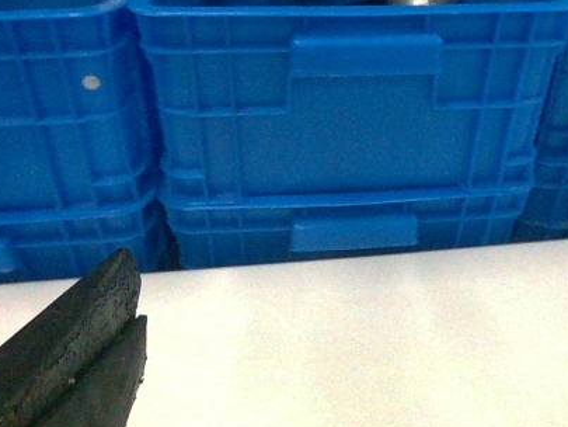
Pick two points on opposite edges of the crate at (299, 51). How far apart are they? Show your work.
Actual size ≈ 29.6 cm
Endpoints: (150, 61), (565, 34)
Apparent size = √((565 − 150)² + (61 − 34)²) = 416 px
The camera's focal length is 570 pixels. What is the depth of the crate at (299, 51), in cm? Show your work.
Distance = focal length × actual size ÷ apparent size = 570 × 29.6 ÷ 416 = 40.6 cm
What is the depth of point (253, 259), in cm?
48.6
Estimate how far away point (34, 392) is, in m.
0.074
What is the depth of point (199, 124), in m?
0.412
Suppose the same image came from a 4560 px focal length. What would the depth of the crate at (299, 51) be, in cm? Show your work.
Distance = focal length × actual size ÷ apparent size = 4560 × 29.6 ÷ 416 = 324.5 cm
